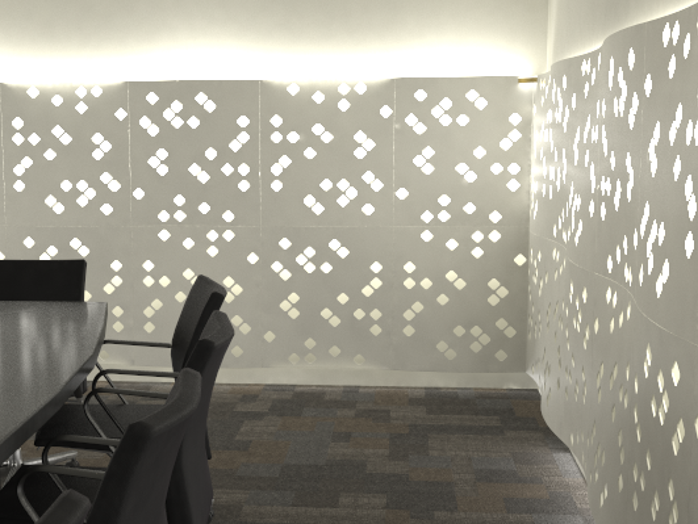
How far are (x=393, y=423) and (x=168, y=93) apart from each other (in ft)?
5.85

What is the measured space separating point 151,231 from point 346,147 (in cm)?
97

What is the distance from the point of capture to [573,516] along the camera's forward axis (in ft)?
11.8

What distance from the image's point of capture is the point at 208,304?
299 centimetres

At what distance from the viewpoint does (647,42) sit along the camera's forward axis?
276 centimetres

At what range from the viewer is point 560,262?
4312mm

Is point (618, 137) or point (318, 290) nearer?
point (618, 137)

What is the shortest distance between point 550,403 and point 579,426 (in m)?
0.50

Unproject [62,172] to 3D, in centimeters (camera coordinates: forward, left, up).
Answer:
(527, 131, 41)

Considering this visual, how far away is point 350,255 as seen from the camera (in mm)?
5242

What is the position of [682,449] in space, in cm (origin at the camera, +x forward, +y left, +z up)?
(233, -65, -37)

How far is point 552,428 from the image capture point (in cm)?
421

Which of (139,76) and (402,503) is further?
(139,76)

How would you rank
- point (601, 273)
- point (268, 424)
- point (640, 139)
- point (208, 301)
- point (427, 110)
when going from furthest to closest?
point (427, 110) > point (268, 424) > point (601, 273) > point (208, 301) > point (640, 139)

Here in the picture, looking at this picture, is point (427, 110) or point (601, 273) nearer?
point (601, 273)

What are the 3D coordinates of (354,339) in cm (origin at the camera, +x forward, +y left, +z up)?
(530, -2, -35)

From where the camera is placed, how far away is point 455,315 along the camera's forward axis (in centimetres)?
525

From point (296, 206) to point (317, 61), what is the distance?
672 mm

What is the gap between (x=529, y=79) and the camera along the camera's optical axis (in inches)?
200

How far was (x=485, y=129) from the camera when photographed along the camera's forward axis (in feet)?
16.9

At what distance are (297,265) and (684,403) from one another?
122 inches

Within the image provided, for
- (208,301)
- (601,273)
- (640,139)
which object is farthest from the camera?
(601,273)

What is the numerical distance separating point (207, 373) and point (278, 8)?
3264 mm
